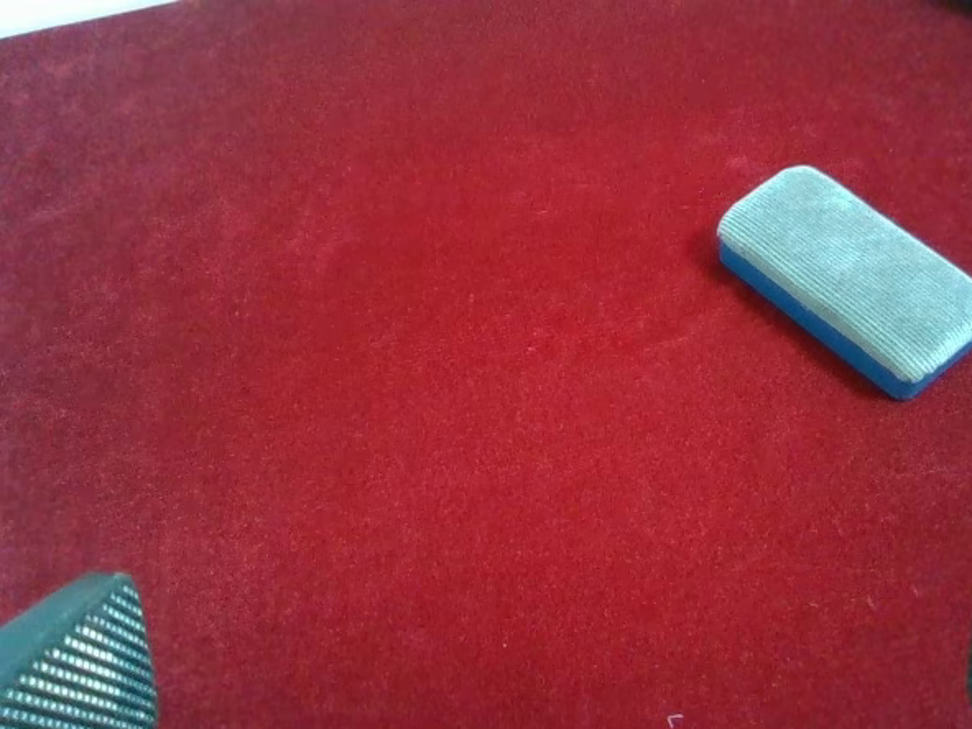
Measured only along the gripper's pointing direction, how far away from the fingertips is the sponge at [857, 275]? About 29.4 centimeters
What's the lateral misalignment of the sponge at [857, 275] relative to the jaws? 13.2 centimeters right
